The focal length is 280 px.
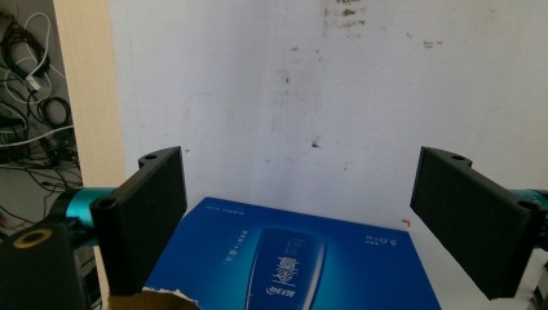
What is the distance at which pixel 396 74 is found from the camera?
0.903ft

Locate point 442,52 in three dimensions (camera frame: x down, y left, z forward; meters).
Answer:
(-0.097, -0.158, 0.262)

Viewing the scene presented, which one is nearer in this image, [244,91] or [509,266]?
[509,266]

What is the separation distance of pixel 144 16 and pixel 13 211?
1679mm

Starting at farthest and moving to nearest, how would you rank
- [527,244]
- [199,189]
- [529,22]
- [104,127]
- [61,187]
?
[61,187], [104,127], [199,189], [529,22], [527,244]

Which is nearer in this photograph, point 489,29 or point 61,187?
point 489,29

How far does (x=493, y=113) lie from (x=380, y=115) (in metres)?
0.10

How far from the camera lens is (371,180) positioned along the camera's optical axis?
310 millimetres

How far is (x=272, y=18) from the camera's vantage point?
0.28m

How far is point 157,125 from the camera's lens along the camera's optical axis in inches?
13.55

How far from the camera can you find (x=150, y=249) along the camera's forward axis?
7.9 cm

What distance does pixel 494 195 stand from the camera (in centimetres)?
6.9

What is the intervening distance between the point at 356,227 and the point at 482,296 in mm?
175

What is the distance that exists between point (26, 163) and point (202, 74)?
1.49 metres

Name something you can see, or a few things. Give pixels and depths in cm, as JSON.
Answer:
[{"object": "blue box", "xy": [291, 257], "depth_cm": 25.6}]

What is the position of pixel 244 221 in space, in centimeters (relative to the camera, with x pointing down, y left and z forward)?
(7.3, 3.2, 30.9)

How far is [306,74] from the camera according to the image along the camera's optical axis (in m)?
0.29

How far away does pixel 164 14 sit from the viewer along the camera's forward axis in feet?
0.99
